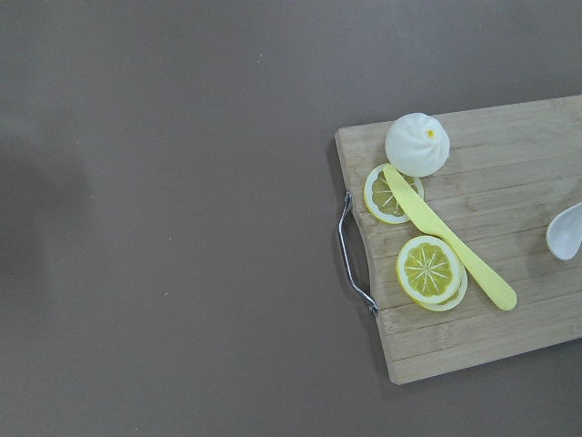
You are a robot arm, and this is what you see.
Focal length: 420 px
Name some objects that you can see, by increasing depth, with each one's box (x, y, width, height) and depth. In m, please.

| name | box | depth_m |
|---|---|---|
| white bun | [386, 113, 64, 65] | 0.372 |
| lemon slice | [396, 236, 66, 68] | 0.373 |
| lemon slice | [413, 266, 54, 45] | 0.376 |
| yellow knife | [384, 164, 133, 146] | 0.389 |
| lemon slice | [364, 163, 60, 61] | 0.392 |
| wooden cutting board | [336, 96, 246, 288] | 0.422 |

